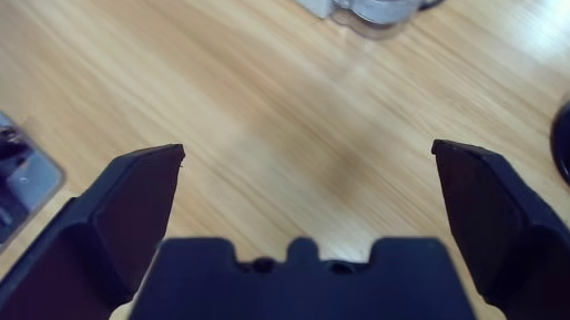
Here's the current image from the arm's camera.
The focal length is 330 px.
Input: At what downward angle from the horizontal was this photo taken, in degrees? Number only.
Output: 78
